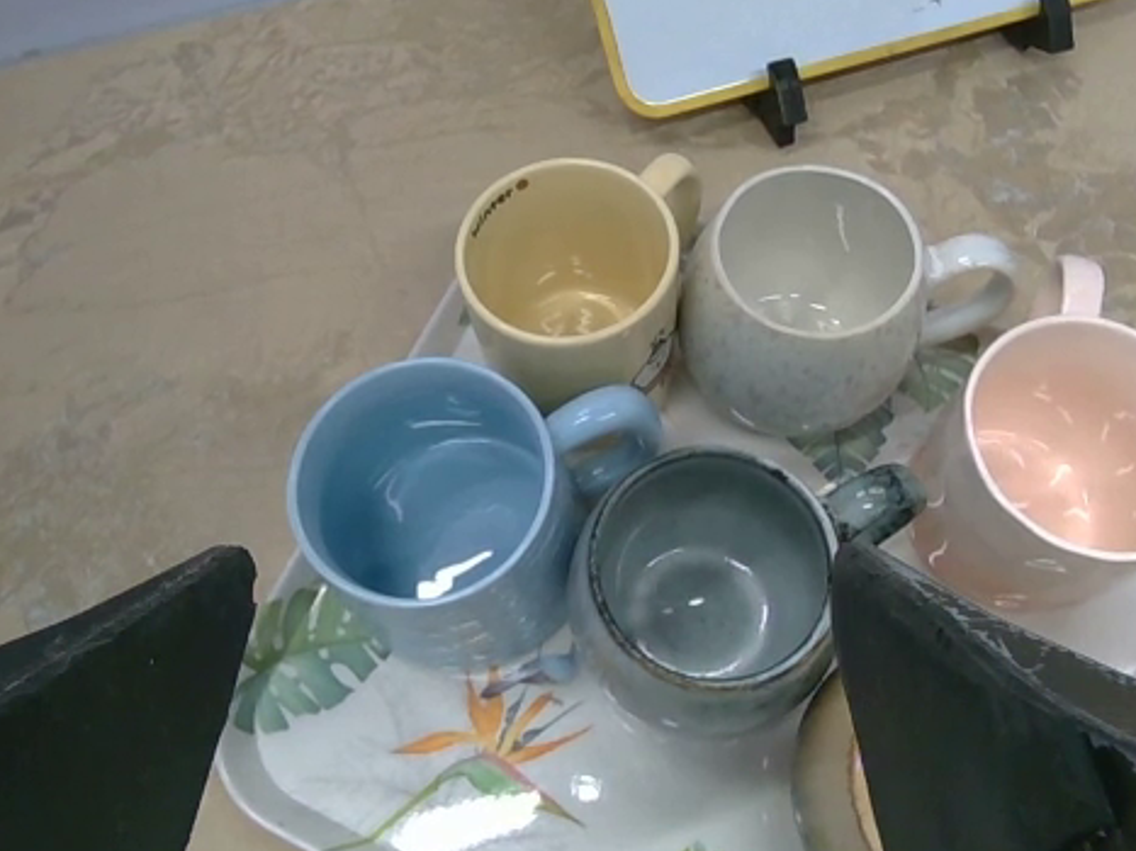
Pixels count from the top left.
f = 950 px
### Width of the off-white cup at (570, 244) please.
7.9 centimetres.

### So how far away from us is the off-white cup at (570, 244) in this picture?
38.4 centimetres.

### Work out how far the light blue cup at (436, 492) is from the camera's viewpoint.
38.6 centimetres.

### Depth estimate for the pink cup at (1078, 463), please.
36.4 centimetres.

